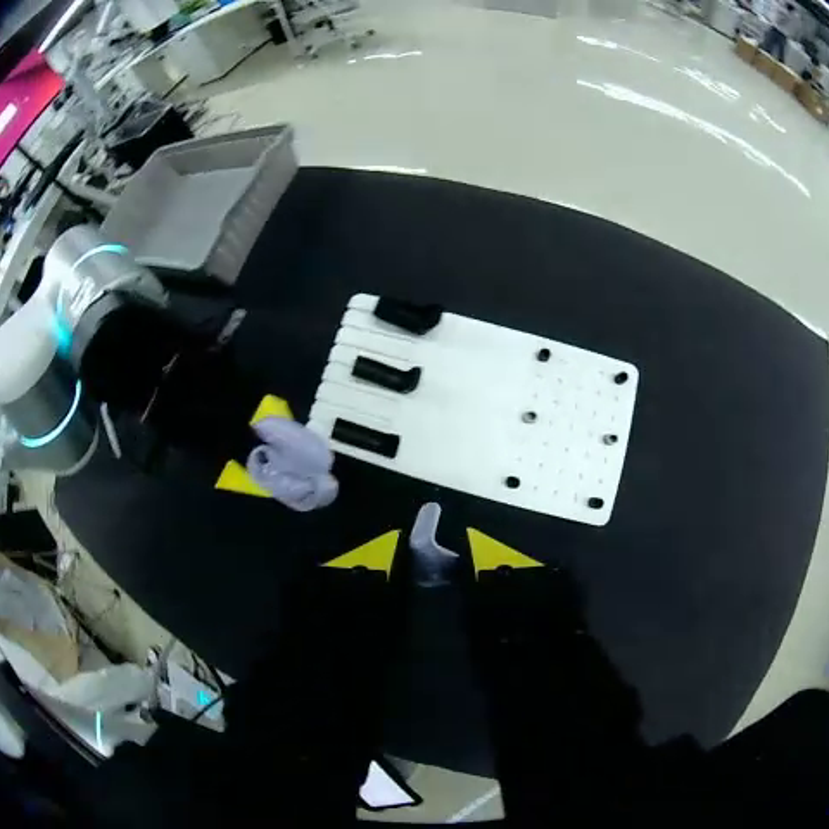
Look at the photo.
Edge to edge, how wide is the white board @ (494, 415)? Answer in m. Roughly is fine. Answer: Roughly 0.15 m.
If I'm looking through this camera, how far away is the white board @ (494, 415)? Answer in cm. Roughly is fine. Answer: Roughly 33 cm.
